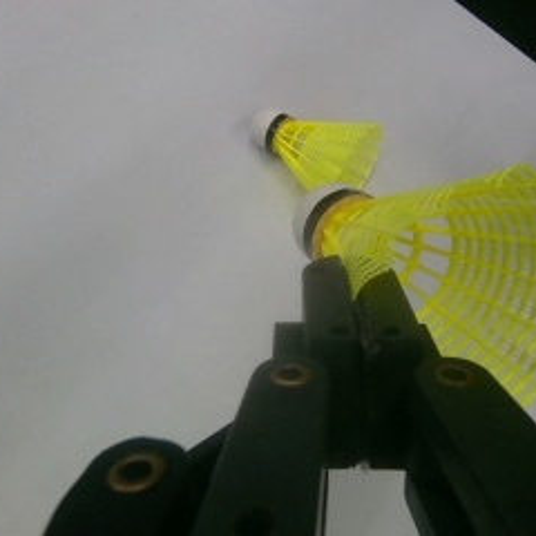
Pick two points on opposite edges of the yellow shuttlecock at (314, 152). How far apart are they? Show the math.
True span ≈ 7.7 cm
Endpoints: (256, 145), (374, 160)
Apparent span = √((374 − 256)² + (160 − 145)²) = 119 px
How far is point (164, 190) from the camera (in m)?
0.29
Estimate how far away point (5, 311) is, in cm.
23.9
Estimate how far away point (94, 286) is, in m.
0.26
